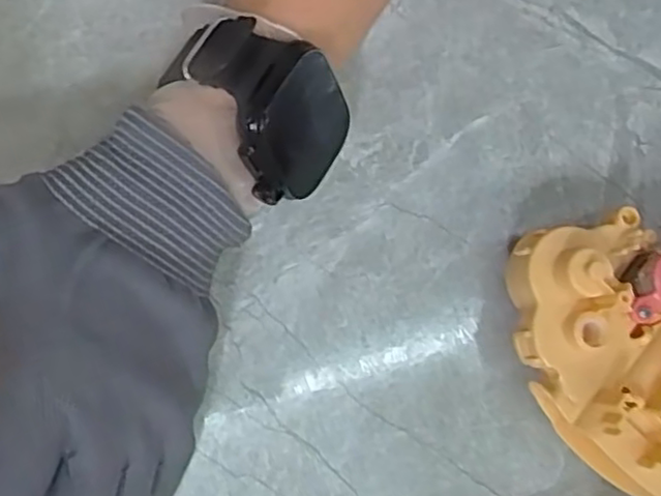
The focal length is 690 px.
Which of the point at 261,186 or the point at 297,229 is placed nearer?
the point at 261,186

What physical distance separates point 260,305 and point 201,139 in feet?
0.242

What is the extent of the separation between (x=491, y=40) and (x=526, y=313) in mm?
113

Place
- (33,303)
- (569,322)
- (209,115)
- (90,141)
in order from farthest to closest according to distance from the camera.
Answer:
(90,141) → (569,322) → (209,115) → (33,303)

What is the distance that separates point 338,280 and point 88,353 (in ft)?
0.344

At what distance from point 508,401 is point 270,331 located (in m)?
0.093

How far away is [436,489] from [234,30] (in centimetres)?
17.6

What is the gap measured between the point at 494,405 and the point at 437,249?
62 millimetres

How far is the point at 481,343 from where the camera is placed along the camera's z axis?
0.872 ft

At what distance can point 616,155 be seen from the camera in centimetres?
28.1

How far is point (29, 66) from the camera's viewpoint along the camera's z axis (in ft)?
0.856

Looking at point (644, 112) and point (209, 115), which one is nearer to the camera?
point (209, 115)

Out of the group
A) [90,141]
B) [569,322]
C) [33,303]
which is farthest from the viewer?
[90,141]

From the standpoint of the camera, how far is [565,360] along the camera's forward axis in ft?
0.774

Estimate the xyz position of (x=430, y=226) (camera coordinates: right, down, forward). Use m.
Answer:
(0.039, -0.009, 0.269)

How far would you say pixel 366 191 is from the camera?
0.880ft

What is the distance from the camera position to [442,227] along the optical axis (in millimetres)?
270

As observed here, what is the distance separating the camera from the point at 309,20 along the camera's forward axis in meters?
0.224

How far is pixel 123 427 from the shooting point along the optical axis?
19.6 cm

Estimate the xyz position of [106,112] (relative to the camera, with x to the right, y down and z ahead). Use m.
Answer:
(-0.087, -0.053, 0.261)

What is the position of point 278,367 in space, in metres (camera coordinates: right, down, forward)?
(-0.019, 0.044, 0.257)

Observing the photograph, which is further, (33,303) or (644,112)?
(644,112)

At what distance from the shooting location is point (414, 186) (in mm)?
270
